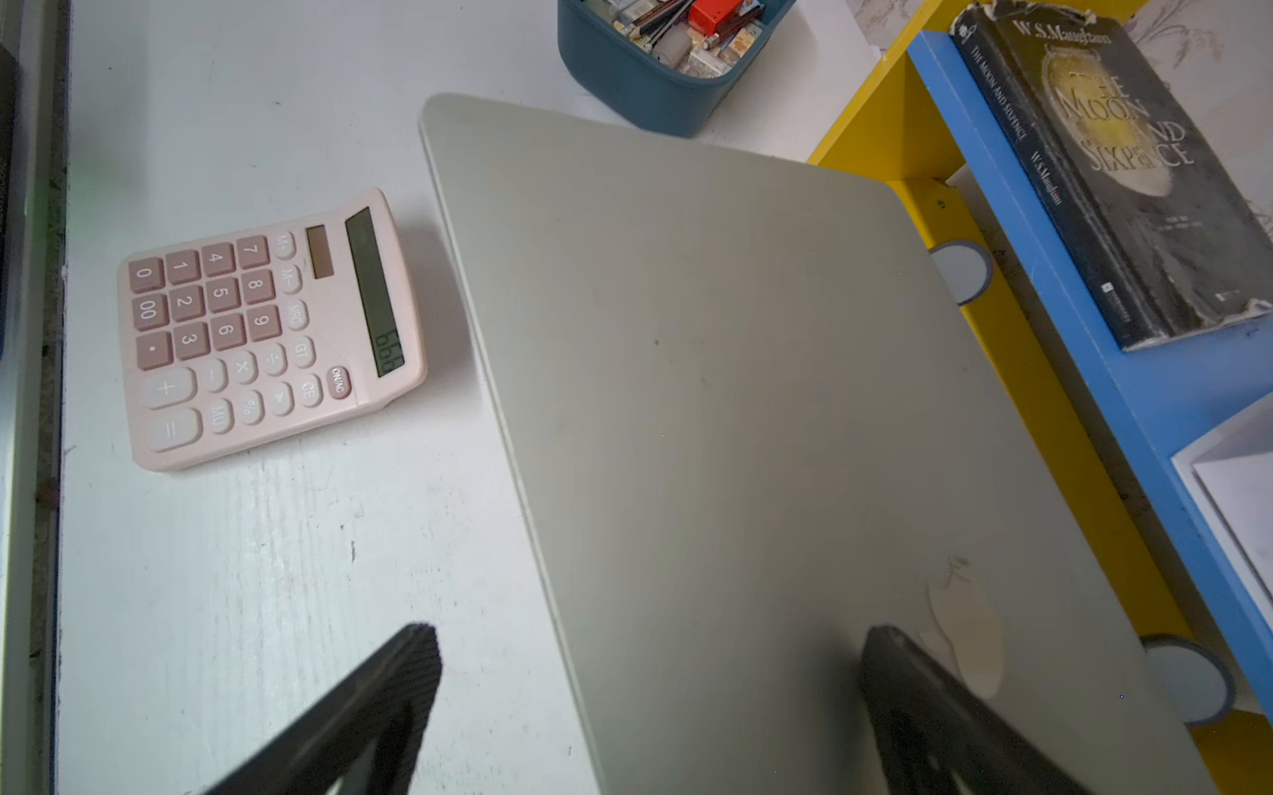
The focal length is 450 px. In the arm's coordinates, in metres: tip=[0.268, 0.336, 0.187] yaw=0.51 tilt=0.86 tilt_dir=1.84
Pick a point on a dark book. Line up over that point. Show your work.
Dark book: pixel (1164, 238)
Where the gripper would land: (643, 648)
Gap right in the picture ≈ 0.306 m
Gap up in the picture ≈ 0.181 m
Picture right, in the arm's axes = (cos(yaw), sin(yaw)) = (cos(0.51), sin(0.51)) = (0.873, 0.488)
Picture up, in the arm's axes = (-sin(yaw), cos(yaw)) = (-0.488, 0.873)
Move = gap right × picture right + gap up × picture up = 0.306 × (0.873, 0.488) + 0.181 × (-0.488, 0.873) = (0.179, 0.307) m
Goal = tip + move = (0.268, 0.336) + (0.179, 0.307) = (0.447, 0.643) m
Distance to move = √(0.179² + 0.307²) = 0.355 m
Already lined up (within 0.02 m)? 0.355 ≥ 0.02, so no
